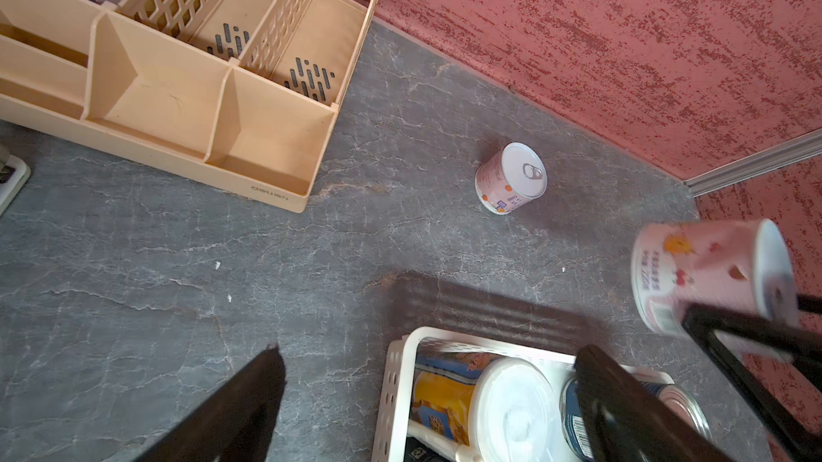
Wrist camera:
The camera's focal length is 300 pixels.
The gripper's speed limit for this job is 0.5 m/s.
Give me the side offset to the pink can seen at (x=711, y=272), measured from the fingertips. Give it in inches. -> 6.3 inches right
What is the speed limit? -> The speed limit is 0.5 m/s.
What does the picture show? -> It shows a gripper camera's view of pink cans, a beige organizer and a filled white basket on a gray surface.
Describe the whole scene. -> A gray, marble-patterned surface meets a mottled red surface at the upper right, with a beige compartmented organizer at the upper left. One pink can stands on the gray surface and another, blurry one is close to the camera at the right, by a dark gripper part. At the bottom, a white basket holds a container with a white lid and other packaged items.
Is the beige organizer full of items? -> No, it looks empty.
What's the remaining forward stroke to the pink can seen at (x=711, y=272)? Give it in inches. -> 2.8 inches
